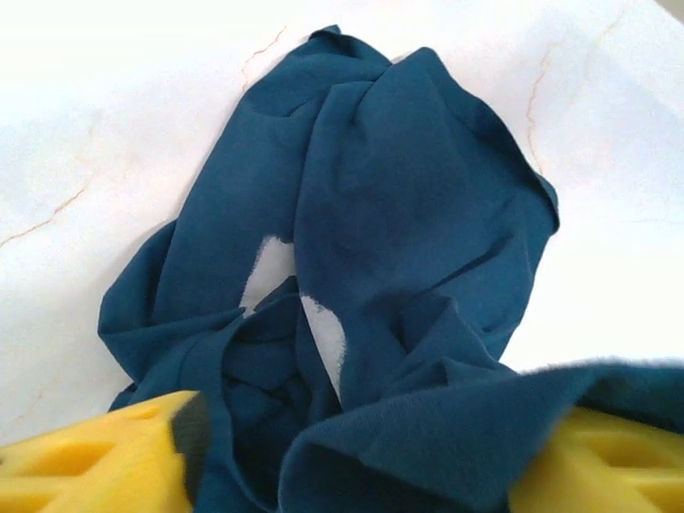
Would you say the point at (x=620, y=292) or the point at (x=51, y=422) is farther from the camera?
1) the point at (x=51, y=422) 2) the point at (x=620, y=292)
Answer: 2)
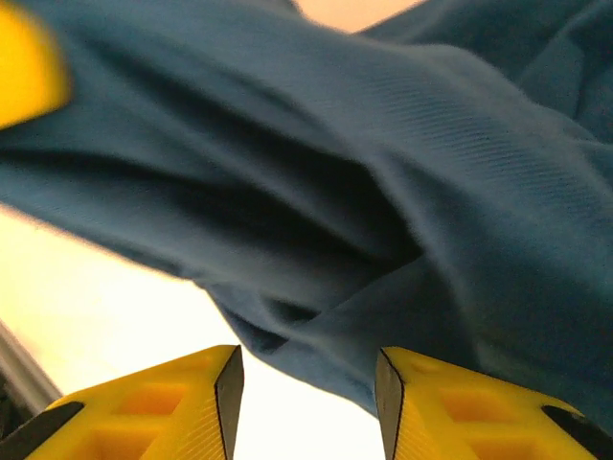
Would you say the point at (x=597, y=135) or the point at (x=66, y=63) is farther from the camera?
1) the point at (x=597, y=135) 2) the point at (x=66, y=63)
Answer: 1)
